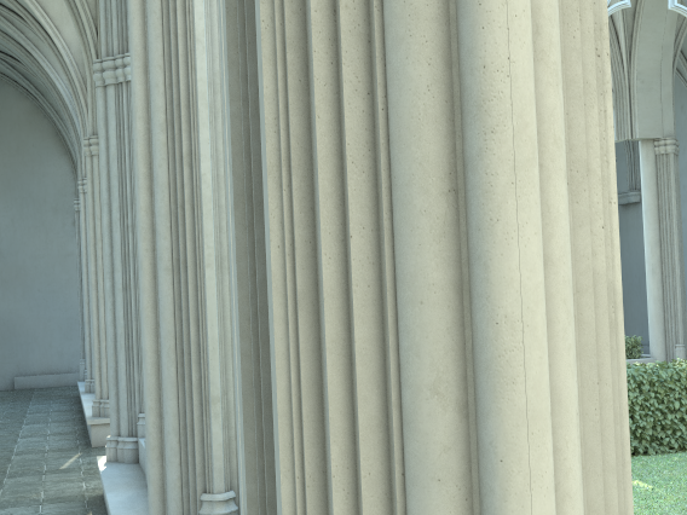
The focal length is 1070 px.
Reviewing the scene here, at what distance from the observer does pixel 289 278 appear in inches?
75.8

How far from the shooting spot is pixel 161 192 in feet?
18.4

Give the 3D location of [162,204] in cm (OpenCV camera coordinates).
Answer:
(-92, -27, 560)

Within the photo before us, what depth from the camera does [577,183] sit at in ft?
6.49

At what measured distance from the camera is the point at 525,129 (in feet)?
5.75

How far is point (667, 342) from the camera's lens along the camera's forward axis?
16568 millimetres

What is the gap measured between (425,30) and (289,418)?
72 centimetres

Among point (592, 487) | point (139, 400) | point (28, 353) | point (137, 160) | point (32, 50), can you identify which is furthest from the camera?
point (28, 353)

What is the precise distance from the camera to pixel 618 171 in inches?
1022

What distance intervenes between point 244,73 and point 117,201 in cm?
795

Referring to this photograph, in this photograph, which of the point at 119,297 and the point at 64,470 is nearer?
the point at 119,297

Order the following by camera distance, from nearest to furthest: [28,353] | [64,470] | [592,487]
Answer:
[592,487]
[64,470]
[28,353]

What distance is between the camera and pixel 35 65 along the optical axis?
22.3 meters

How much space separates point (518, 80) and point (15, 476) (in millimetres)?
11206

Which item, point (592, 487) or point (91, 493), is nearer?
point (592, 487)

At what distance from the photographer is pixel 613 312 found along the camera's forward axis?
2.07 metres

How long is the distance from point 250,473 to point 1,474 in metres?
10.7

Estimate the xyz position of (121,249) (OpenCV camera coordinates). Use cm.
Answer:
(-202, -7, 1007)

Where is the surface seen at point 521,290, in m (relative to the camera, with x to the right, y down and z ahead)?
(0.29, 0.05, 1.73)

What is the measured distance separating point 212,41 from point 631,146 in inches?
842

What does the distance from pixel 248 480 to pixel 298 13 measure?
100 cm

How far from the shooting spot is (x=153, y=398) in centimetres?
563

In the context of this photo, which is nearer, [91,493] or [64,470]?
[91,493]
